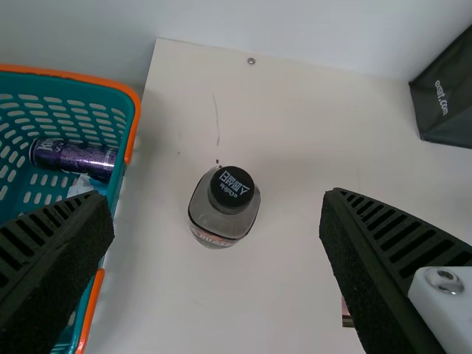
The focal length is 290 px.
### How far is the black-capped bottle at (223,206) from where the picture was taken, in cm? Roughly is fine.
23 cm

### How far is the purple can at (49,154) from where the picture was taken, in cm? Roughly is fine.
48 cm

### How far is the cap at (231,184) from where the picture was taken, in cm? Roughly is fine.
24 cm

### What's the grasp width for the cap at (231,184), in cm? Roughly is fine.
4 cm

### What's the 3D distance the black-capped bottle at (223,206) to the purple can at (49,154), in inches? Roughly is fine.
16 in

